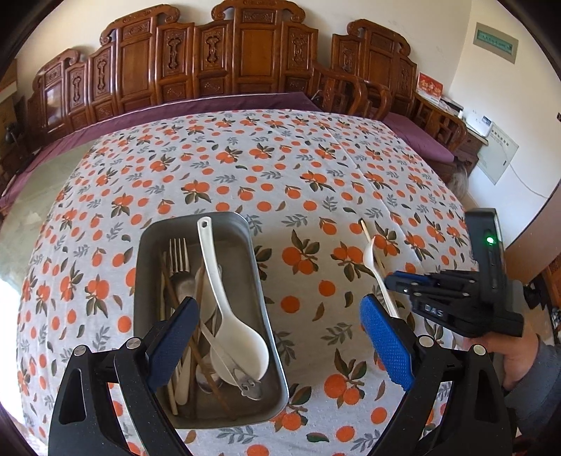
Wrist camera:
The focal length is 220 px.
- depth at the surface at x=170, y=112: 79.9 centimetres.
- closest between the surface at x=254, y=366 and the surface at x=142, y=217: The surface at x=254, y=366.
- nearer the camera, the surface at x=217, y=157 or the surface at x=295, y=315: The surface at x=295, y=315.
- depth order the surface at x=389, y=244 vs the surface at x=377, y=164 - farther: The surface at x=377, y=164.
